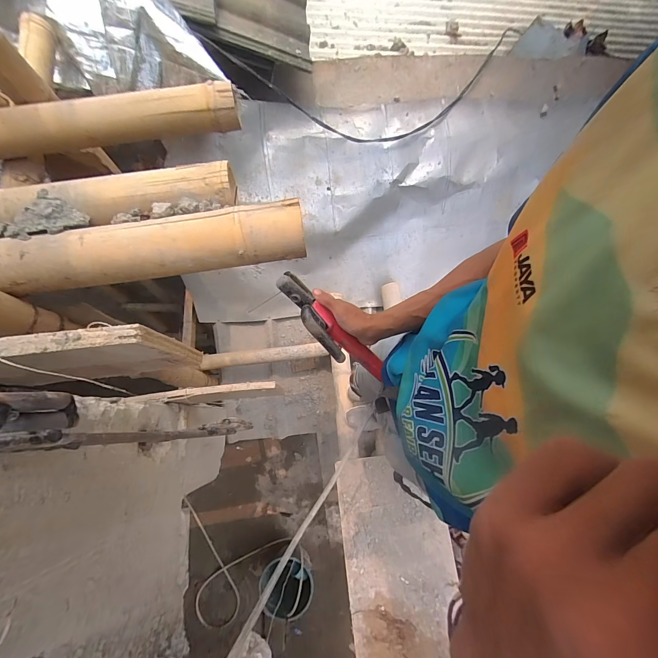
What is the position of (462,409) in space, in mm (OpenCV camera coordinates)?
(139, 84, 331)

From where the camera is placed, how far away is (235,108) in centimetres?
68.7

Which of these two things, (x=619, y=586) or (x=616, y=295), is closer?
(x=619, y=586)

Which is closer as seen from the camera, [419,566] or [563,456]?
[563,456]

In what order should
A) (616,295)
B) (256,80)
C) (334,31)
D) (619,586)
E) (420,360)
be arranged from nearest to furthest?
(619,586), (616,295), (420,360), (256,80), (334,31)

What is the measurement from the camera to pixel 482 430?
0.292 m

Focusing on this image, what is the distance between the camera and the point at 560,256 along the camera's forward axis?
219mm

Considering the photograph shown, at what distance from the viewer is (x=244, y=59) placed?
3.461 ft

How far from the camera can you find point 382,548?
3.982 ft

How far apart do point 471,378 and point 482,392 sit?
0.027 meters

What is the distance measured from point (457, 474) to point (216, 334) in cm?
150.3

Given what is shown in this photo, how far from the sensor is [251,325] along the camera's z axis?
64.65 inches

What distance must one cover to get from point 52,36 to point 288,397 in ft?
4.911

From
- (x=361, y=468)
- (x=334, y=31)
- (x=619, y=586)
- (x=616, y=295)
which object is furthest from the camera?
(x=334, y=31)

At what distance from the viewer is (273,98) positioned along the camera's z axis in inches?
45.91

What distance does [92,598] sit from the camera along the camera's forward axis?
0.331m

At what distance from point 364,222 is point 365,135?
0.344m

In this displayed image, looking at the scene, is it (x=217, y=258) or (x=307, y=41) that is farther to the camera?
(x=307, y=41)

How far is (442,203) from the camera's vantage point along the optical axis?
4.691 ft

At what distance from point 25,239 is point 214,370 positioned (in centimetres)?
105.5

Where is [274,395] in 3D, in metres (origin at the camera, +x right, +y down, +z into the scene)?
(-0.287, 0.349, 1.664)

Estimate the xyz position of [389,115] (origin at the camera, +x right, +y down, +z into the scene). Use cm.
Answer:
(25.1, -89.3, 132.4)

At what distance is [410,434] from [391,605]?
1206mm
